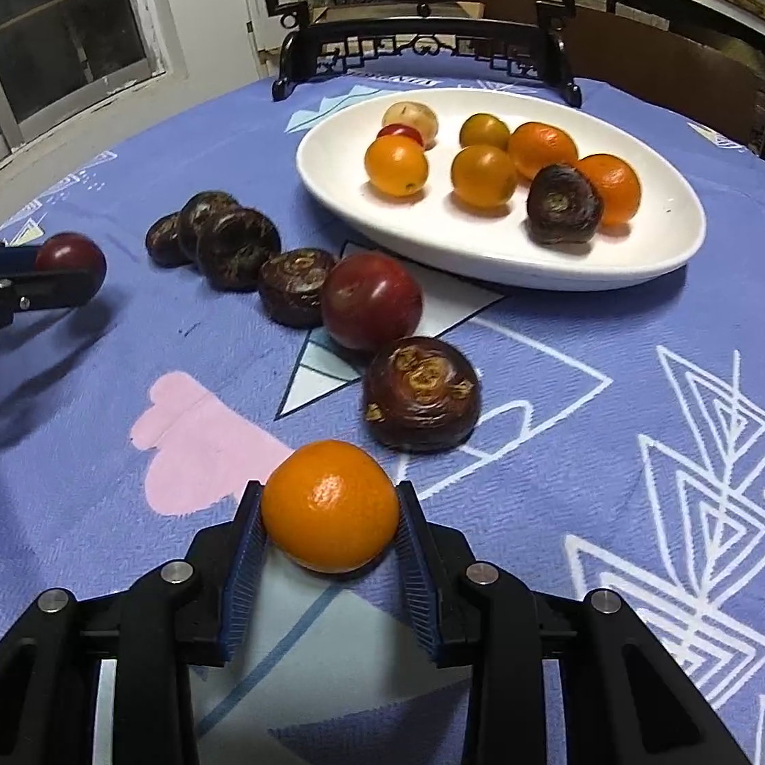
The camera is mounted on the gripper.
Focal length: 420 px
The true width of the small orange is 3.3 centimetres.
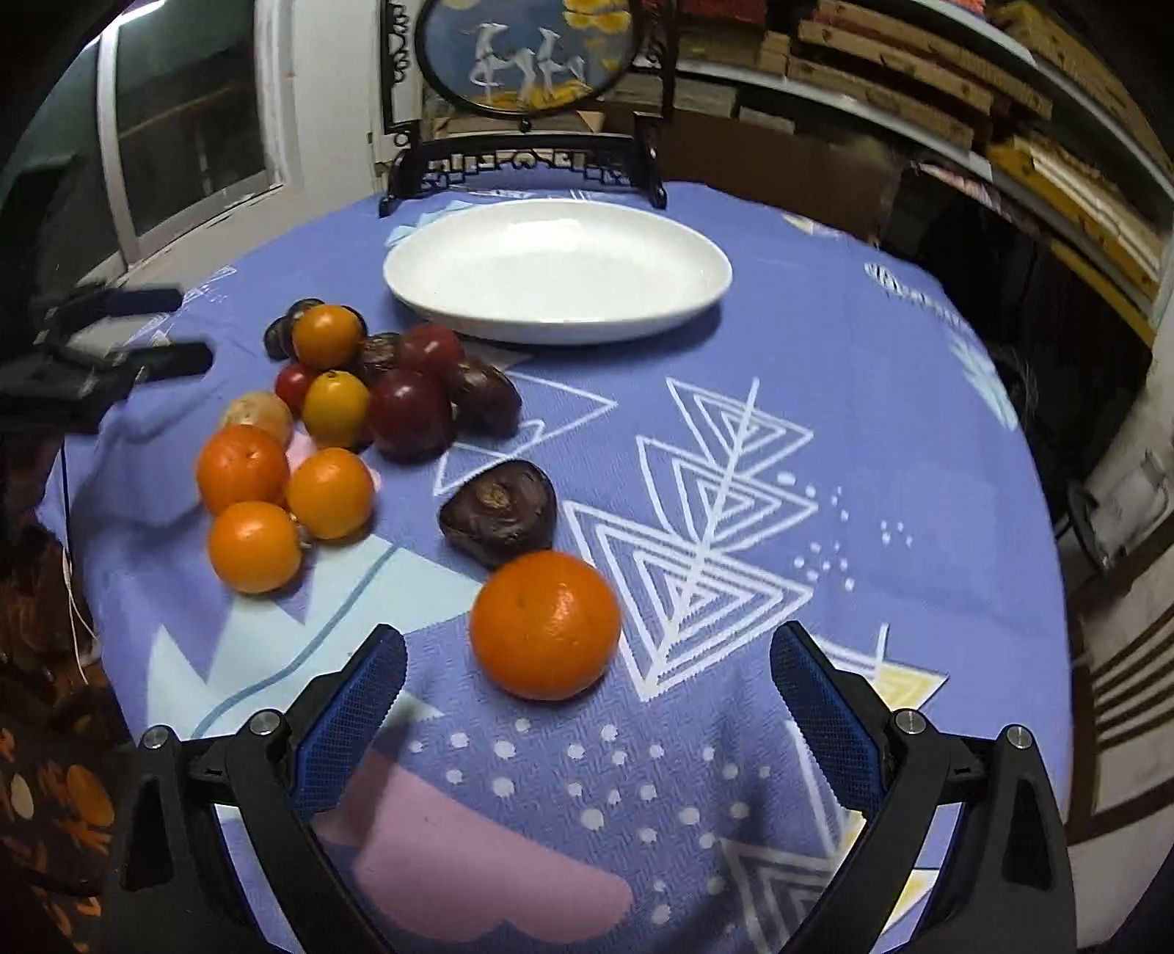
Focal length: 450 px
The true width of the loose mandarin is 4.1 centimetres.
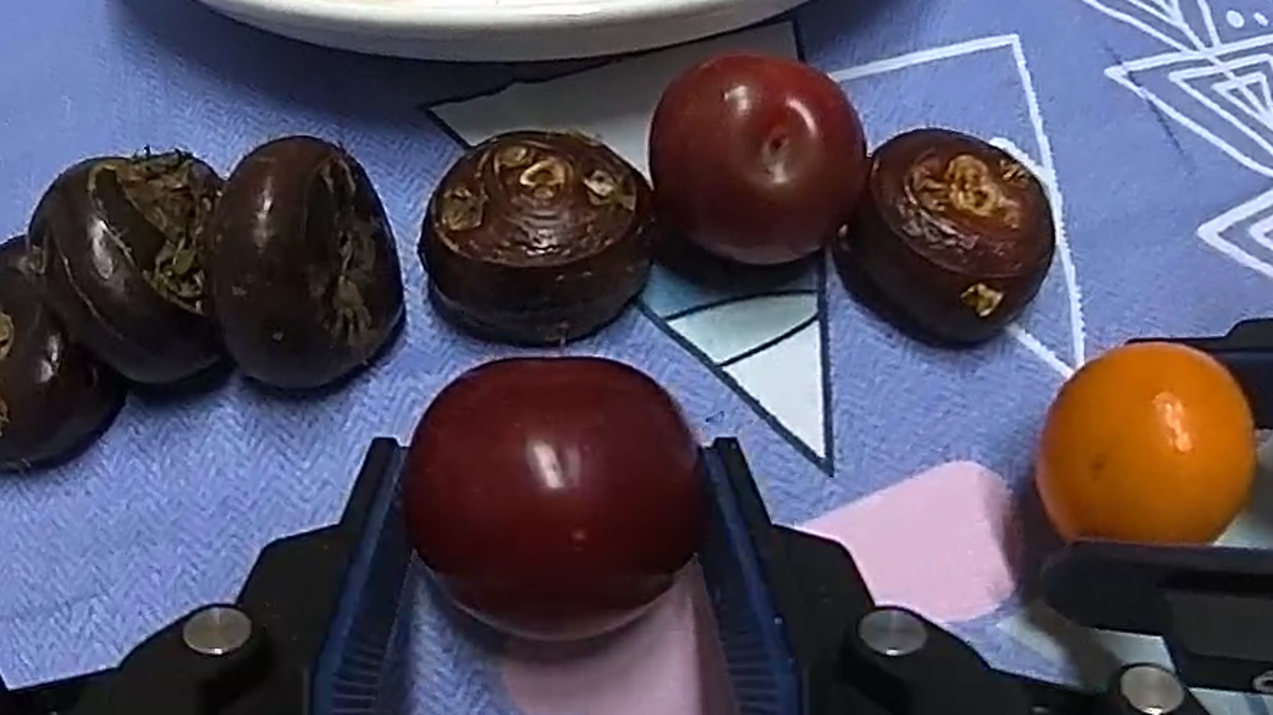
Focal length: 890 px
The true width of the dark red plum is 3.7 centimetres.
